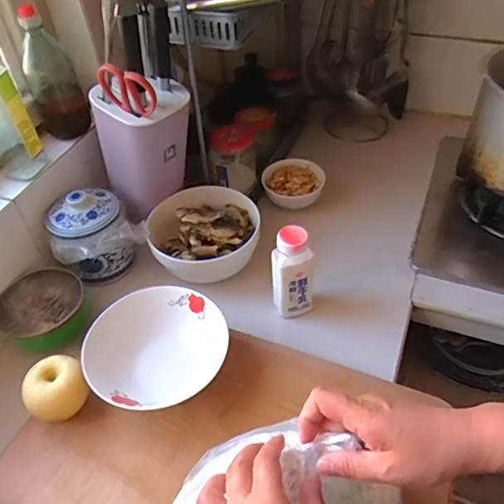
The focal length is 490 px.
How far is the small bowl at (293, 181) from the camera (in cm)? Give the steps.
Edge pixels: (261, 179), (326, 179)
Real span: about 11.7 cm
Span in pixels = 326 - 261 = 65 px
Distance from the camera = focal length * real span / span in pixels = 490 * 11.7 / 65 = 88.2 cm
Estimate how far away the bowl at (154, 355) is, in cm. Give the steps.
Edge pixels: (81, 346), (229, 345)
Real span: about 18.8 cm
Span in pixels = sqrt((229 - 81)^2 + (346 - 345)^2) = 148 px
Distance from the camera = focal length * real span / span in pixels = 490 * 18.8 / 148 = 62.2 cm
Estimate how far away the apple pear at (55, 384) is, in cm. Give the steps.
Edge pixels: (21, 388), (88, 388)
Real span: about 8.1 cm
Span in pixels = 88 - 21 = 67 px
Distance from the camera = focal length * real span / span in pixels = 490 * 8.1 / 67 = 59.2 cm
